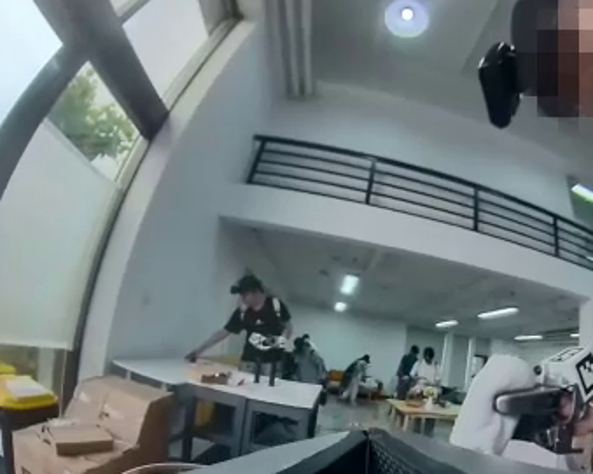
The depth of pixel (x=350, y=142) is 3.83 m.
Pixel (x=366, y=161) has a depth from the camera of 3.65 m.
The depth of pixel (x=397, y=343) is 5.75 m.
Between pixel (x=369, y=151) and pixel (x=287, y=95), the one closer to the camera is pixel (x=369, y=151).
